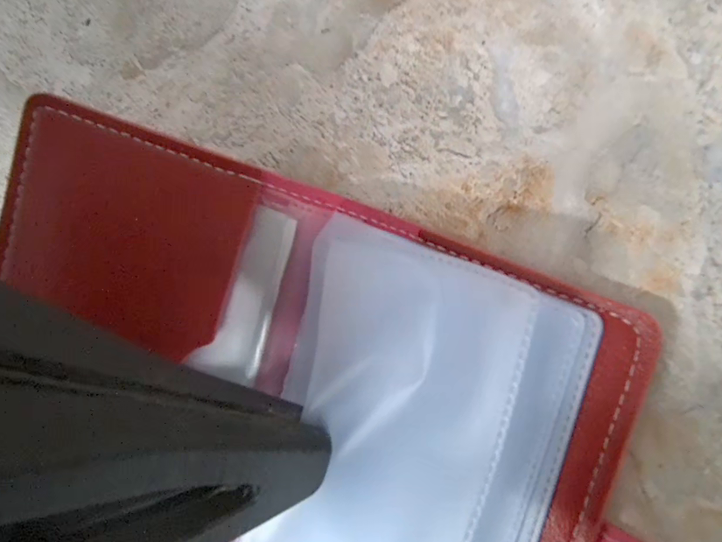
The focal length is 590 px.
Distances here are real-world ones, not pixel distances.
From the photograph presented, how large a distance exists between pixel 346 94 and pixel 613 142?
71 mm

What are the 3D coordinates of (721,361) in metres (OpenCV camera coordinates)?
(0.072, 0.017, 0.106)

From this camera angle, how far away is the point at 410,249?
138 mm

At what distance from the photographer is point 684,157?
0.111 metres

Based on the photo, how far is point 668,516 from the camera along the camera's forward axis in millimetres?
111

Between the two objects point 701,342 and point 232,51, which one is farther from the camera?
point 232,51

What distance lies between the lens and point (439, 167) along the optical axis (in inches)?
5.57

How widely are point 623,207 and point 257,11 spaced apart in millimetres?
116

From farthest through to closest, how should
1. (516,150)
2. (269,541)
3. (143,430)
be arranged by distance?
(269,541) > (516,150) > (143,430)

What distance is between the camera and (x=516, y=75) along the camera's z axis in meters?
0.132

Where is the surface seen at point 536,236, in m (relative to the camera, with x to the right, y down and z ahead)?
(0.040, -0.007, 0.128)

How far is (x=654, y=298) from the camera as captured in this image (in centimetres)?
11.3

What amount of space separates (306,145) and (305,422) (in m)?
0.067

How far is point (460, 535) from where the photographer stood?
0.128 metres

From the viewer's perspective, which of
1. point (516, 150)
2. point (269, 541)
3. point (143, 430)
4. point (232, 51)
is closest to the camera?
point (143, 430)

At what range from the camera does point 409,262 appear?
0.138 meters

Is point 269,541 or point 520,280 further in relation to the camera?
point 269,541

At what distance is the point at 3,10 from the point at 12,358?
18.8 cm

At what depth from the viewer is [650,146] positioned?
0.115 m

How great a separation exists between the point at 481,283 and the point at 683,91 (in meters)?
0.057

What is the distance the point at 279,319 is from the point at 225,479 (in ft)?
0.141

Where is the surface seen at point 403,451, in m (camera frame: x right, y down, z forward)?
(0.011, 0.039, 0.137)
